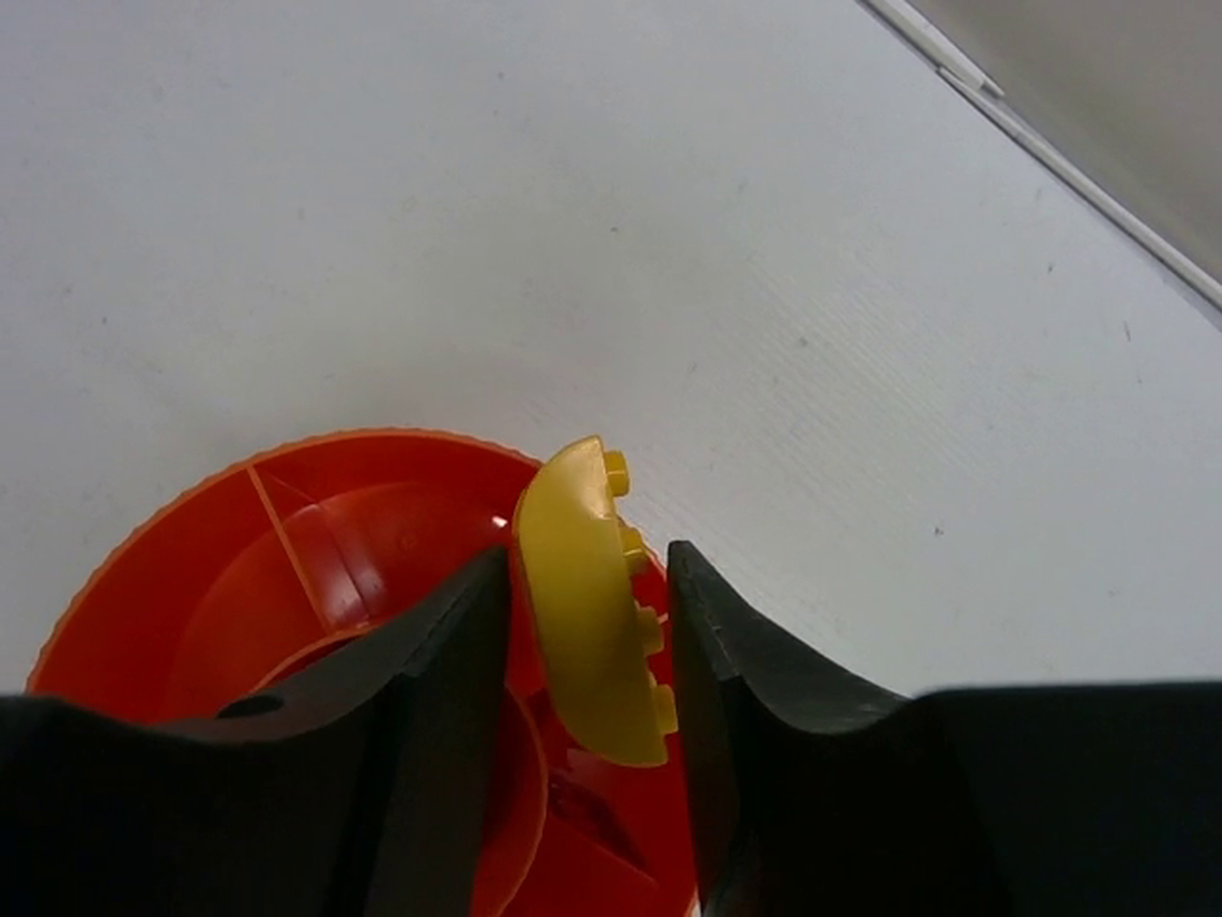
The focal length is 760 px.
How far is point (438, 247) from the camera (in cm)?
27.8
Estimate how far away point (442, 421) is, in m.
0.27
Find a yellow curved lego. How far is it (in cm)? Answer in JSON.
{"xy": [577, 619], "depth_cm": 13.9}
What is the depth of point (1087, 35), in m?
0.32
